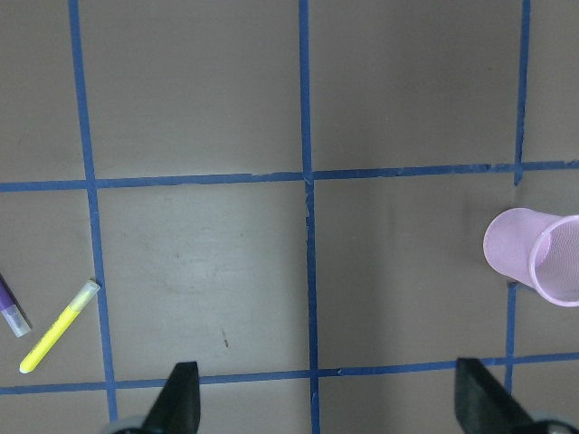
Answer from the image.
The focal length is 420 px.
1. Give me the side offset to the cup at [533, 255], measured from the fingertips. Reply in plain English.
The left/right gap between the gripper fingers and the cup at [533, 255] measures 21 cm right.
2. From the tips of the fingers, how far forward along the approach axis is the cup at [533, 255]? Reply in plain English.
The cup at [533, 255] lies ahead of the gripper tips, along the gripper axis, by 23 cm.
